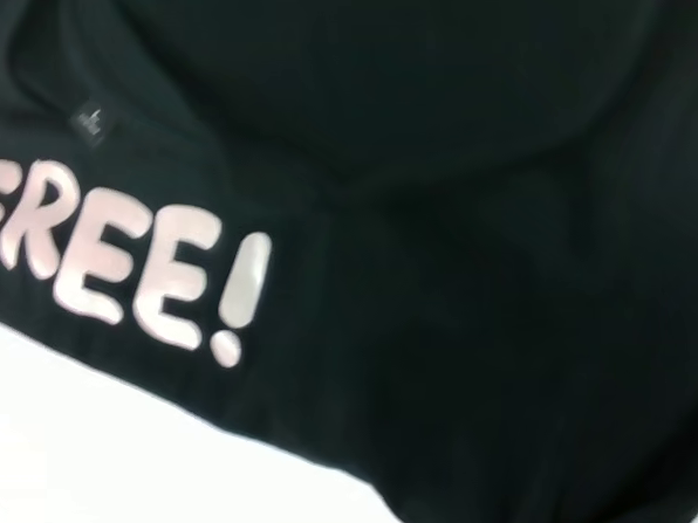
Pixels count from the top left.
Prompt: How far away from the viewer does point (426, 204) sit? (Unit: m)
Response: 0.30 m.

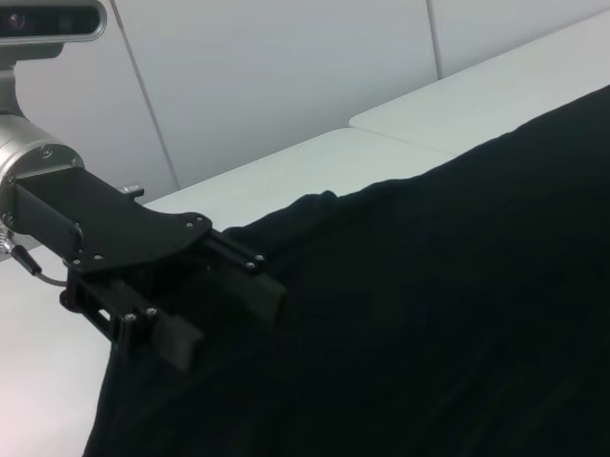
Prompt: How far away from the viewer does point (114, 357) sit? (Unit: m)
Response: 0.49 m.

